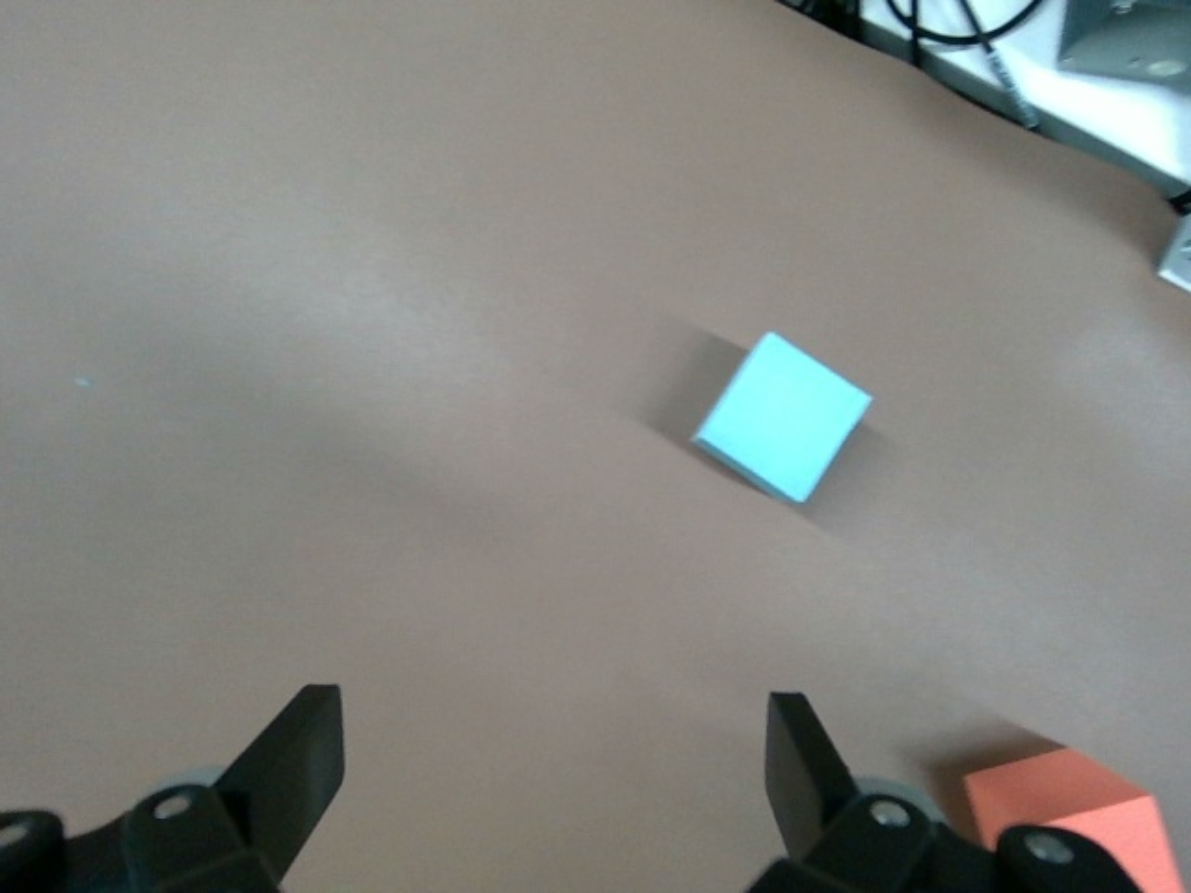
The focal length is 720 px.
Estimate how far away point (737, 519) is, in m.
0.404
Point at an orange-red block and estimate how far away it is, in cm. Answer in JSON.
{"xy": [1061, 789], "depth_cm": 35.3}
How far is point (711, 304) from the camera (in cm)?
40.9
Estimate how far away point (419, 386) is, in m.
0.414
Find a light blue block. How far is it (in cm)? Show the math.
Pixel: (784, 417)
Endpoints: (744, 477), (819, 364)
Apparent size = √((819 - 744)² + (477 - 364)²) = 136 px
Real size ≈ 6.5 cm
Distance from the camera = focal length × real size / apparent size = 720 × 6.5 / 136 = 34.4 cm
